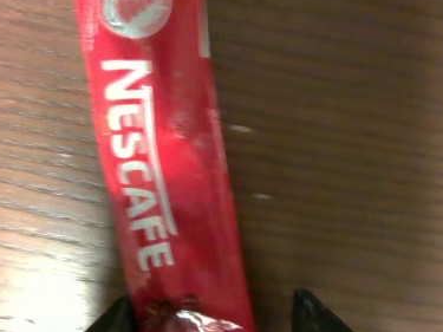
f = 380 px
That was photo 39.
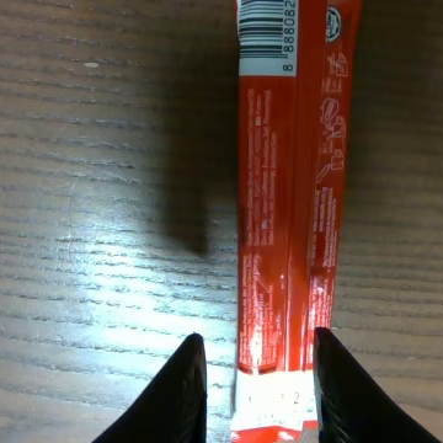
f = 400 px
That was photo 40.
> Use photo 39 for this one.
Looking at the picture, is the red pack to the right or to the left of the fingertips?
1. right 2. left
2
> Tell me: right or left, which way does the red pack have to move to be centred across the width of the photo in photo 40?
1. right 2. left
2
